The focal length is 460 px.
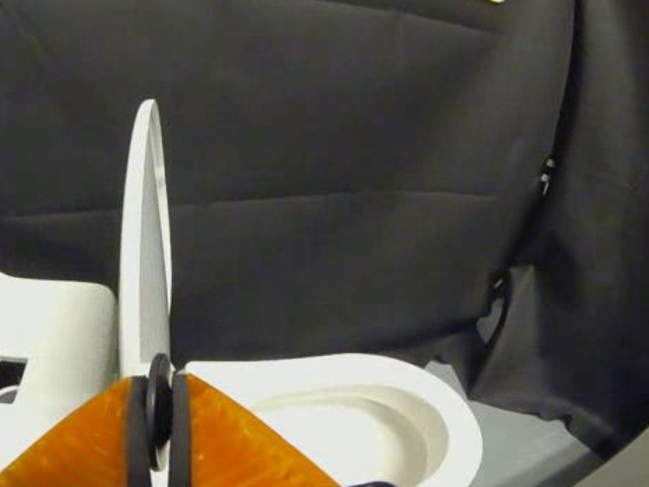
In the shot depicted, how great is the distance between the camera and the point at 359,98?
75.9 centimetres

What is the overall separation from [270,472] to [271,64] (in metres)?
0.684

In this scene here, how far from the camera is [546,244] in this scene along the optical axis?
1.156 m

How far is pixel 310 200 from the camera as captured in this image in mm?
819

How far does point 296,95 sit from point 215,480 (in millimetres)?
702

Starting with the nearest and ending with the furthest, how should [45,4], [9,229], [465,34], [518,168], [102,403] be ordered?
[102,403], [45,4], [9,229], [465,34], [518,168]

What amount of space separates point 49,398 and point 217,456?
315 mm

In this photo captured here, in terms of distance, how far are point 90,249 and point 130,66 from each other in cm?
35.0

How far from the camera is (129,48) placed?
551 mm

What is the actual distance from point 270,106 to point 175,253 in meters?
0.326

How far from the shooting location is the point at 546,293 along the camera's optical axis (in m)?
1.172

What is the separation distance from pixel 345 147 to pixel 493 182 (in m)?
0.426

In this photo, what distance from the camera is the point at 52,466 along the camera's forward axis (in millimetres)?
79

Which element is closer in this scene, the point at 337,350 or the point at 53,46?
the point at 53,46

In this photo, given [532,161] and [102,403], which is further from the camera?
[532,161]

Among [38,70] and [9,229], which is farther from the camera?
[9,229]

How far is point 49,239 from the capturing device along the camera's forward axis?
25.13 inches

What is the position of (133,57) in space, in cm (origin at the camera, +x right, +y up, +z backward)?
(-25.8, 30.7, -56.1)

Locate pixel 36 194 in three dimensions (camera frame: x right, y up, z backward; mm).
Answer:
(-432, 81, -592)

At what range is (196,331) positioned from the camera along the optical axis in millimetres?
867

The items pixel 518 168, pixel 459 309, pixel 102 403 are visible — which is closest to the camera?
pixel 102 403

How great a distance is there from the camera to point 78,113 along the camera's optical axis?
1.847ft

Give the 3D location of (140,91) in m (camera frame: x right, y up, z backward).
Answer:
(-0.258, 0.256, -0.591)
